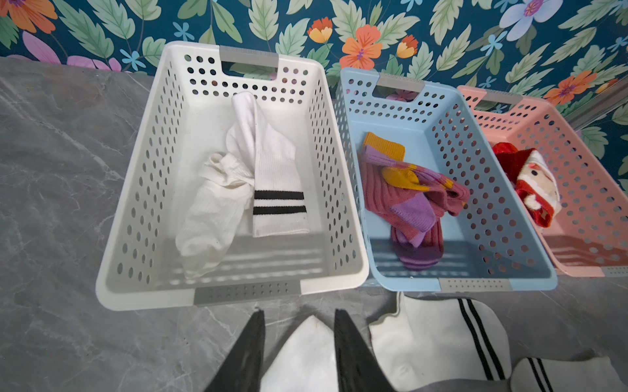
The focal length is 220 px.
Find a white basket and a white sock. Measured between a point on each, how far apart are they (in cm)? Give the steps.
White basket: pixel (269, 267), depth ~ 25.7 cm
White sock: pixel (262, 147), depth ~ 26.8 cm
Offset across the image ~ 13.3 cm
Depth offset = 26.8 - 25.7 = 1.1 cm
Total distance = sqrt(offset across the image**2 + depth offset**2) = sqrt(13.3**2 + 1.1**2) = 13.3 cm
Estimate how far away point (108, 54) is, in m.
0.350
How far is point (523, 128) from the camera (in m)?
0.438
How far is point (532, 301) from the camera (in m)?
0.310
